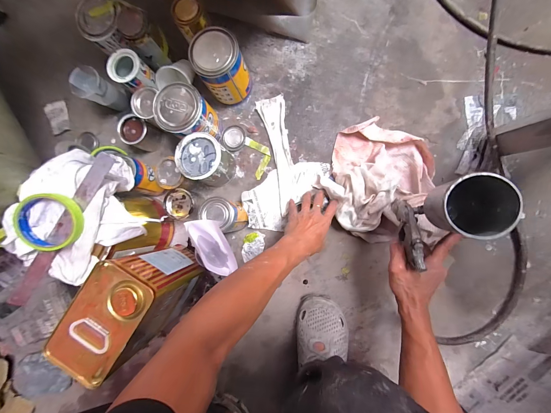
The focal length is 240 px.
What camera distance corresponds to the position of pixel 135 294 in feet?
1.16

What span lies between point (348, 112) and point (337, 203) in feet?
0.75

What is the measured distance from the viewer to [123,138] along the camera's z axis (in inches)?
22.84

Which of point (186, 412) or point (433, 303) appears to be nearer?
point (186, 412)

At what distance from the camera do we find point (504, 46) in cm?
54.8

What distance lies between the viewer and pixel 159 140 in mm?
619

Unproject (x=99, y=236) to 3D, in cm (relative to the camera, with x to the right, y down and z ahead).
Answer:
(-29.9, 5.2, 40.4)

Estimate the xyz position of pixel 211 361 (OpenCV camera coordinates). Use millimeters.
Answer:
(-68, 165, 253)

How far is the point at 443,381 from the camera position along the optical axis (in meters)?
0.34

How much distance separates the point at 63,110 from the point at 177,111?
1.465ft

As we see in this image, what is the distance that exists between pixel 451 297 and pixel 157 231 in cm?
67.6

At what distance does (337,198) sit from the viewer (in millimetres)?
536

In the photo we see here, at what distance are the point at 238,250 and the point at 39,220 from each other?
0.37 m

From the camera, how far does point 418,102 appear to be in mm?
561

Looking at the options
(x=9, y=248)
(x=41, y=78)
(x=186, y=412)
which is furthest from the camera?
(x=41, y=78)

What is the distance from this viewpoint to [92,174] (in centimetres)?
38.8

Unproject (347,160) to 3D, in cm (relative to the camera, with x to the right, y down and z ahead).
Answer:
(17.2, -11.1, 56.9)

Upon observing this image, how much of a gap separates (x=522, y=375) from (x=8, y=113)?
1130 mm

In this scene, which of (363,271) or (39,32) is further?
(39,32)

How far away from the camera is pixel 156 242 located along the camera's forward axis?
55.8 centimetres

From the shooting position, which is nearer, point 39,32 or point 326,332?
point 326,332

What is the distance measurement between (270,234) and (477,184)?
15.89 inches

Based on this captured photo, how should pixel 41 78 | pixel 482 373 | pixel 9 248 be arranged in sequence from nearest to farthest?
1. pixel 9 248
2. pixel 482 373
3. pixel 41 78
